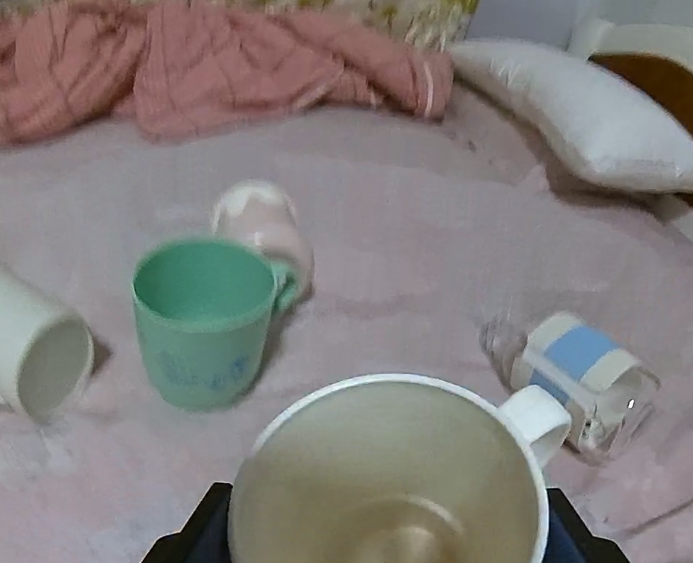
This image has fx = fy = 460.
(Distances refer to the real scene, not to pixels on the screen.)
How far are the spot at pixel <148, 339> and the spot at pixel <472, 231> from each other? ~439 mm
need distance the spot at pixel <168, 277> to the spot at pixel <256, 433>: Around 119 mm, point to point.
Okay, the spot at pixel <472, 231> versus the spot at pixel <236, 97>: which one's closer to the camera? It looks like the spot at pixel <472, 231> is nearer.
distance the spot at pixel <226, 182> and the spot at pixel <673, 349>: 597 mm or so.
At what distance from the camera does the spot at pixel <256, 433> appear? It's roughly 271 mm from the lens.
